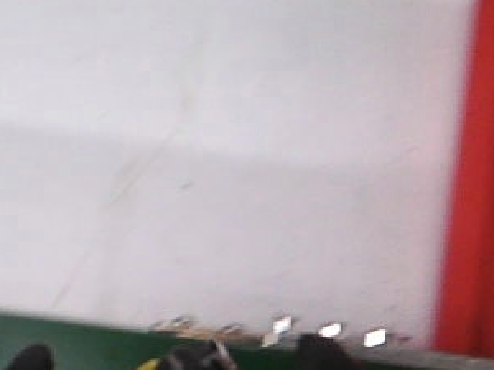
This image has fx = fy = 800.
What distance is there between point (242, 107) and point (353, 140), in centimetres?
4.4 centimetres.

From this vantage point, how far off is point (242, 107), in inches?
12.4 inches.

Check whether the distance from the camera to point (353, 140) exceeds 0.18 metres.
Yes.

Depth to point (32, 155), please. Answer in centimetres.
30.4 centimetres.

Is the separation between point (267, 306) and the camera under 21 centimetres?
No.

